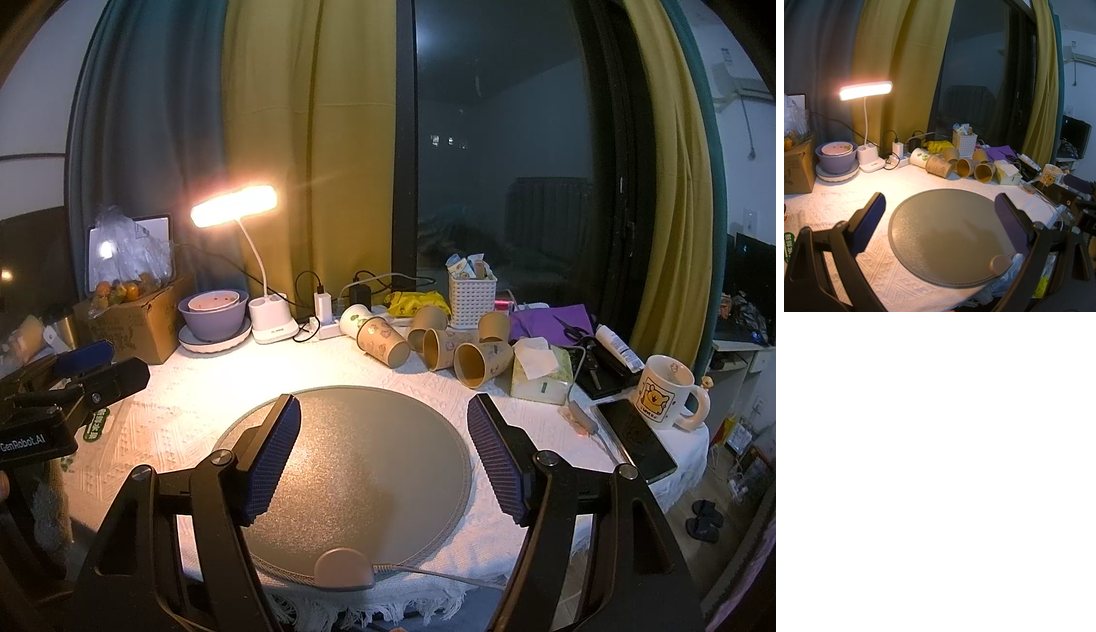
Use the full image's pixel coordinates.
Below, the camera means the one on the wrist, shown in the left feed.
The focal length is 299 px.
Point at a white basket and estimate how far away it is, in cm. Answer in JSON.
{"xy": [473, 297], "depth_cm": 62.7}
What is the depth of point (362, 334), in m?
0.54
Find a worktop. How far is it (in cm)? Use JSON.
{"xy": [184, 413], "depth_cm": 36.7}
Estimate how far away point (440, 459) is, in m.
0.32
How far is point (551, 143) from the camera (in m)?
0.79
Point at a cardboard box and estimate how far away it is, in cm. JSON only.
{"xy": [141, 321], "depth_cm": 43.0}
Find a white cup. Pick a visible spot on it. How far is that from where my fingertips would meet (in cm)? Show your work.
Where the fingertips would meet: at (386, 400), depth ≈ 12.9 cm
White cup: at (354, 318), depth ≈ 59.0 cm
Forward = object depth - fingertip depth = 59.0 - 12.9 = 46.1 cm
Right of the fingertips ≈ -6.0 cm
Down from the fingertips ≈ -3.6 cm
Total distance = √(forward² + right² + down²) = √(46.1² + (-6.0)² + (-3.6)²) = 46.6 cm
